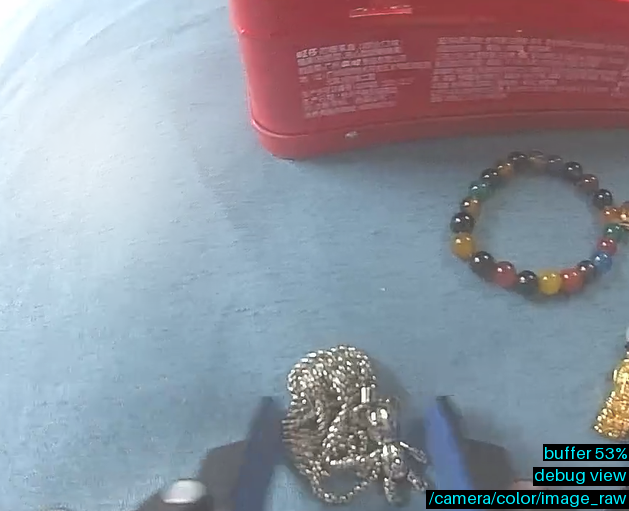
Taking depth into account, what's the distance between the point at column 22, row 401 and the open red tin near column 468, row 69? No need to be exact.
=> About 19cm
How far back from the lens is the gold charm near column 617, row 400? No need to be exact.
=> About 11cm
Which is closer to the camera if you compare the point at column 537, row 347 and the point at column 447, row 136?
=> The point at column 537, row 347
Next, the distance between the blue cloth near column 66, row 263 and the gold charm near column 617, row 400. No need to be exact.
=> About 20cm
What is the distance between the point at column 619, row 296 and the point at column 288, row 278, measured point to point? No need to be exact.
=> About 11cm
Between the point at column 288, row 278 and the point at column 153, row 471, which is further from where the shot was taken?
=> The point at column 288, row 278
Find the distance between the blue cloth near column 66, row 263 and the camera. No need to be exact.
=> About 15cm
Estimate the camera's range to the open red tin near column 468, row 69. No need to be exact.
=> About 13cm
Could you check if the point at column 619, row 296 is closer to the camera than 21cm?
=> Yep
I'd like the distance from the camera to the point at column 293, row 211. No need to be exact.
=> About 15cm
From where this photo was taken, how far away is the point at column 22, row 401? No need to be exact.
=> About 12cm
